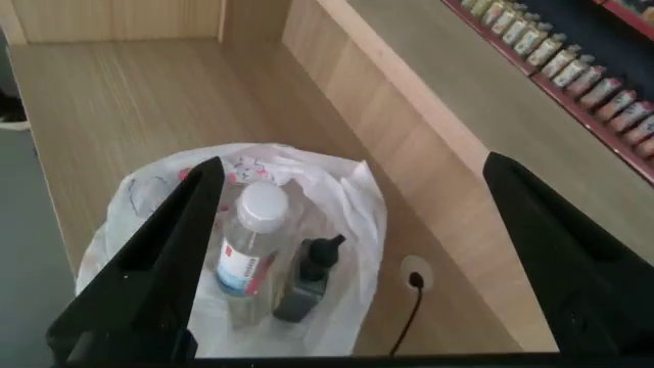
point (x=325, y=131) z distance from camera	61.5 cm
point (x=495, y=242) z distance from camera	47.2 cm
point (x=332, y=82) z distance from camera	63.3 cm
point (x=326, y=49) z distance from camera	61.9 cm
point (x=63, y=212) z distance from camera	39.3 cm
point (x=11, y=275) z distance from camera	89.8 cm
